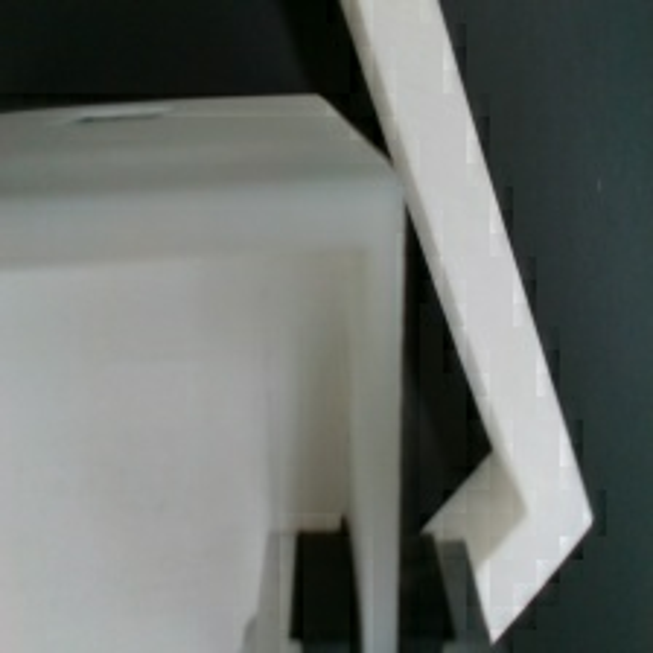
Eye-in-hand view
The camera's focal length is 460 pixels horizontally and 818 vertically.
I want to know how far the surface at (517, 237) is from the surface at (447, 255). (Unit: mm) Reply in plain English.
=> 48 millimeters
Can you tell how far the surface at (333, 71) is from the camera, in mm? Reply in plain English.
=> Maybe 166 millimeters.
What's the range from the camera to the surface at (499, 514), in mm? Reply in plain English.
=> Approximately 180 millimeters.
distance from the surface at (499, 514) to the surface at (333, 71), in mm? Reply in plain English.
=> roughly 114 millimeters
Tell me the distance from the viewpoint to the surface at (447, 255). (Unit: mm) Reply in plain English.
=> 151 millimeters, roughly.
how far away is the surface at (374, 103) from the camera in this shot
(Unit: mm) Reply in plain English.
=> Close to 167 millimeters.
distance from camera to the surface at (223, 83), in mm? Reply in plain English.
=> Roughly 162 millimeters from the viewpoint.
